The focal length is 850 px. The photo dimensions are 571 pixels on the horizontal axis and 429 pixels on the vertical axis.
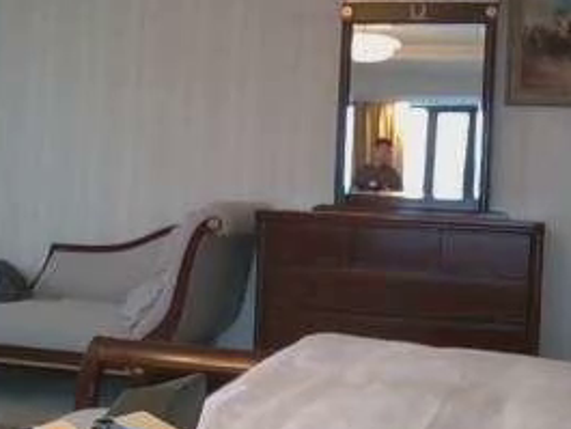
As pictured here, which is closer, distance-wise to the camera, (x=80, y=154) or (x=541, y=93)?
(x=541, y=93)

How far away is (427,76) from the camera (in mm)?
3634

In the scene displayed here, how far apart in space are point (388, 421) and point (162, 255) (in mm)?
2590

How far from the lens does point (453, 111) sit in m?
3.611

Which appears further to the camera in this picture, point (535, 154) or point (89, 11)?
point (89, 11)

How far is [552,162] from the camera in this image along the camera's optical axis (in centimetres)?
352.7

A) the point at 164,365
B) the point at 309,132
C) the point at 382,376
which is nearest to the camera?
the point at 382,376

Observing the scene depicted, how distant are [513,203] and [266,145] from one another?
3.715 ft

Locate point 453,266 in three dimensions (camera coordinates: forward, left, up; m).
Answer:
(3.210, -0.641, -0.196)

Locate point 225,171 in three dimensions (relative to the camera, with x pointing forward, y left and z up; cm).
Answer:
(391.2, 27.3, 20.0)

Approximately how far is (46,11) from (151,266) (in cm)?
133.8

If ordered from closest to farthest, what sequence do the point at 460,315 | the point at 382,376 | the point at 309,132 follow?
the point at 382,376, the point at 460,315, the point at 309,132

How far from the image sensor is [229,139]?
390.5 cm

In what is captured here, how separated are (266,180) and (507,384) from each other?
2.467m

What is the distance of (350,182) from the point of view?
3733 millimetres

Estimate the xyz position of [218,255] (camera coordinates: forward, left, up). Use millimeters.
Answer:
(3368, 259, -158)

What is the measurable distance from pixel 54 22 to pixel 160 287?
1.549 metres

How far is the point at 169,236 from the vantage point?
12.867 feet

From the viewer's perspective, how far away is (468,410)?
1.295 meters

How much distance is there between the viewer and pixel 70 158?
4.109 meters

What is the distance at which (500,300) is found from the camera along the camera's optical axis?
3164 millimetres

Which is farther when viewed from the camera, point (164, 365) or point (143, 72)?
point (143, 72)

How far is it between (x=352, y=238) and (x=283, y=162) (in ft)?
2.211
